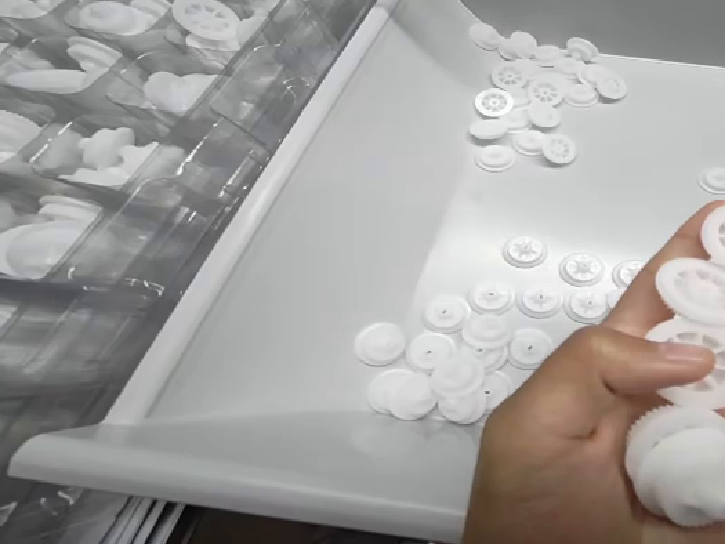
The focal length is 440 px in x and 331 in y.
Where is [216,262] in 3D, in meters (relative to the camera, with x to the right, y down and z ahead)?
(-0.056, -0.008, 0.223)

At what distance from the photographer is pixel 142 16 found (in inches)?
9.86

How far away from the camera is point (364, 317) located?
257mm

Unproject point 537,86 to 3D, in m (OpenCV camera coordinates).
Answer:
(0.119, -0.178, 0.283)

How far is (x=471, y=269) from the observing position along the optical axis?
0.868 ft

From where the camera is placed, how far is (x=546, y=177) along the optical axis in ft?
0.886

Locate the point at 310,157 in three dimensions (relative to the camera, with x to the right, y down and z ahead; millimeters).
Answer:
(-25, -76, 237)

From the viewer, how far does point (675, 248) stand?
11.4 cm

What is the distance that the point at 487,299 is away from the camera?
25.2 centimetres

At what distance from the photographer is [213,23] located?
237mm

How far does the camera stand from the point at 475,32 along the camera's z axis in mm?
299

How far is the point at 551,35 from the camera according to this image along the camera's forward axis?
0.289 meters

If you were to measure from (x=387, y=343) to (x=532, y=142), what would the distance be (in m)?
0.190
